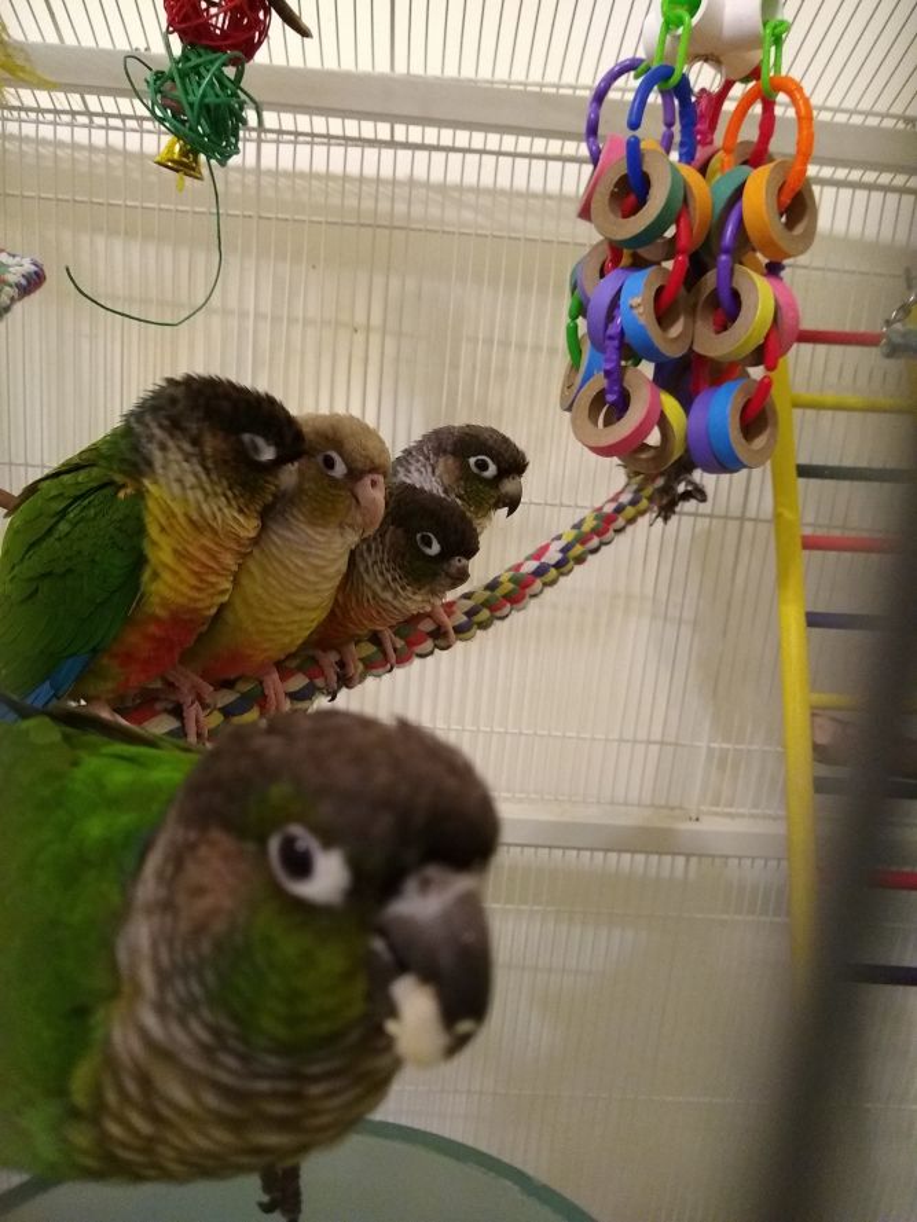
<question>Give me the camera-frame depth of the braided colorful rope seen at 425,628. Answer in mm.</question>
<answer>719 mm, roughly.</answer>
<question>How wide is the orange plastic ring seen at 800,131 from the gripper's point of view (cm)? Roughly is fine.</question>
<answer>About 5 cm.</answer>
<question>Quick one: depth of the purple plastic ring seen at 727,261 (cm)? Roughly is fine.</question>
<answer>62 cm or so.</answer>
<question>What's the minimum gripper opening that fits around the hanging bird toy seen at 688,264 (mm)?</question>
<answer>I'd estimate 110 mm.</answer>
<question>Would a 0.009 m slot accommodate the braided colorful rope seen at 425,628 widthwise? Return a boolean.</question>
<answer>false</answer>
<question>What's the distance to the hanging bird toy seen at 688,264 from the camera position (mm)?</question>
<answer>That's 635 mm.</answer>
